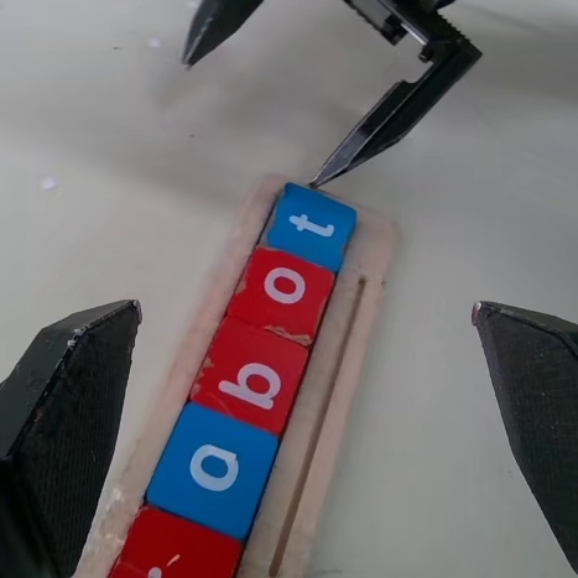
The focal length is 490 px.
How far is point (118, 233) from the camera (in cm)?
18.4
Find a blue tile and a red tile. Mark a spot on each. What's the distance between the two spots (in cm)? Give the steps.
Blue tile: pixel (215, 463), depth ≈ 14.9 cm
Red tile: pixel (251, 373), depth ≈ 16.3 cm
Offset in the image plane ≈ 2.7 cm
Depth offset = 16.3 − 14.9 = 1.4 cm
Total distance = √(offset in the image plane² + depth offset²) = √(2.7² + 1.4²) = 3.0 cm
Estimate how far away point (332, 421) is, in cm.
16.6
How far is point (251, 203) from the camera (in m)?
0.200
